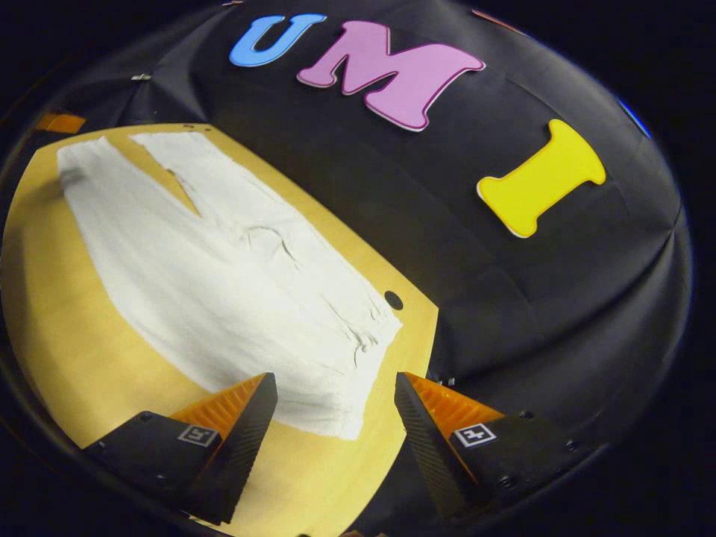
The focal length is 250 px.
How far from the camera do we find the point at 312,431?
8.40 inches

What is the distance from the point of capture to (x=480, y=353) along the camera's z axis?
53.8cm

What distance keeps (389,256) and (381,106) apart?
1.361 ft

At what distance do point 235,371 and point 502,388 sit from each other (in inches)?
21.34

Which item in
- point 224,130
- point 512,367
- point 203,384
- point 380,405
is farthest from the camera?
point 224,130

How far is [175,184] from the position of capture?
355 millimetres

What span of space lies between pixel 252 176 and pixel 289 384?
54.0cm

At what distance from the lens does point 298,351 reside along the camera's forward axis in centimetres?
29.2

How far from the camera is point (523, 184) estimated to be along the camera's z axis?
359 mm

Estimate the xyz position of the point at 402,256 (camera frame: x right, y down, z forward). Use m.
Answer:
(0.112, -0.035, 0.596)

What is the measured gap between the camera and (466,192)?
43.2 cm

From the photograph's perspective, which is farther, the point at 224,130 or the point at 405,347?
the point at 224,130

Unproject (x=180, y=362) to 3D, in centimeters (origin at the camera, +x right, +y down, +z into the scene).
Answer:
(-18.8, 11.6, 18.6)

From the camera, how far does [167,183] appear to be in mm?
342

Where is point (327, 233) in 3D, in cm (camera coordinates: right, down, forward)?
(-7.1, -9.2, 55.2)

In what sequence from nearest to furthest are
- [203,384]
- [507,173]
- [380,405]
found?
1. [203,384]
2. [380,405]
3. [507,173]

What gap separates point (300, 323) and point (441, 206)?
382 mm

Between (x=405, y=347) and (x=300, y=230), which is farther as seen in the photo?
(x=300, y=230)

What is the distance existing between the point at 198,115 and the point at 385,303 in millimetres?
929

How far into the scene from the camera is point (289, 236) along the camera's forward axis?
44.5 centimetres

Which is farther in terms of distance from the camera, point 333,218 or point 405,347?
point 333,218

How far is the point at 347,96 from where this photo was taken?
40.1 cm

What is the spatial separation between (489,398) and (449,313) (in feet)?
0.93
